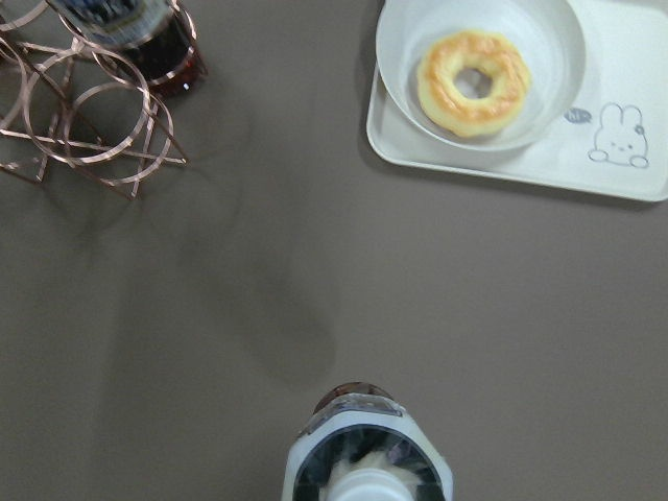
### Estimate the camera's range to the point at <303, 342>. Report lengths in cm. Round it. Answer in a sentence.
The point at <303, 342> appears at a camera distance of 43cm.

### Give me the depth of the point at <15, 190>. Report lengths in cm. Round it. Answer in a sentence.
In this image, the depth of the point at <15, 190> is roughly 44cm.

### What is the distance between the camera and the point at <511, 383>, in cm? Round it. Answer in a sentence.
The range from the camera to the point at <511, 383> is 44cm.

### Could you tell me how far apart the point at <565, 421> and the point at <303, 342> really are, in cm? Round it. Answer in a sentence.
The distance separating the point at <565, 421> and the point at <303, 342> is roughly 24cm.

### Please determine how far apart the point at <419, 204> and the point at <85, 424> are. Report lengths in cm. Round it. Answer in a sentence.
The 3D distance between the point at <419, 204> and the point at <85, 424> comes to 35cm.

### Not the pixel distance, the real one: how far is the point at <487, 426> from the point at <15, 190>, in cm? Round it. Answer in a sentence.
Taking depth into account, the point at <487, 426> and the point at <15, 190> are 48cm apart.

